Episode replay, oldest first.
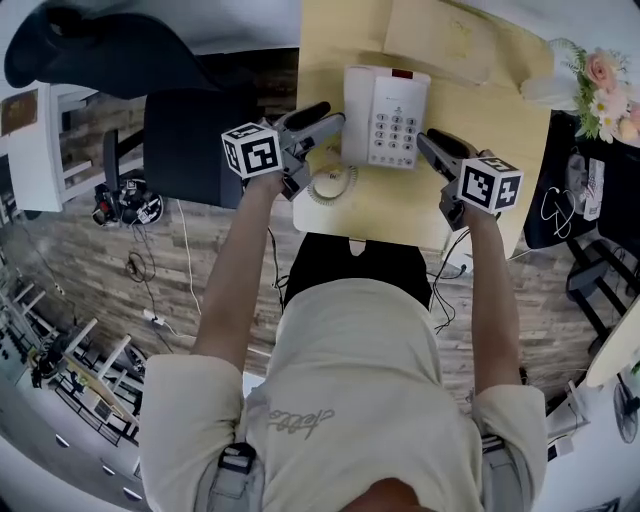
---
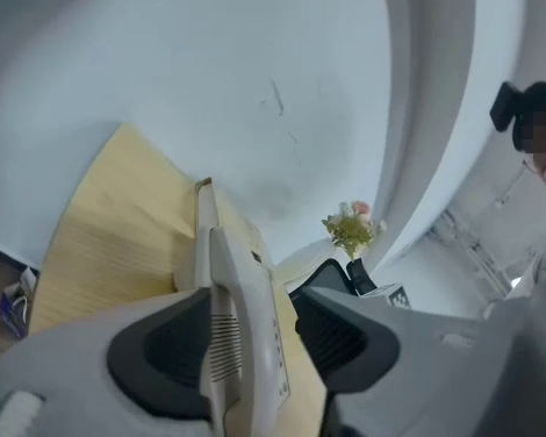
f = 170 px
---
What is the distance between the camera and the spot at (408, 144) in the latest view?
63.2 cm
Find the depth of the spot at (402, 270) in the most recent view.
281.7 cm
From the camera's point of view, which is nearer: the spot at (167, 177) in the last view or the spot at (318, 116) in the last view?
the spot at (167, 177) in the last view
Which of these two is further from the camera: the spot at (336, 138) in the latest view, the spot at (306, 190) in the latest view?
the spot at (306, 190) in the latest view
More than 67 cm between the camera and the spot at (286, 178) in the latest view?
no
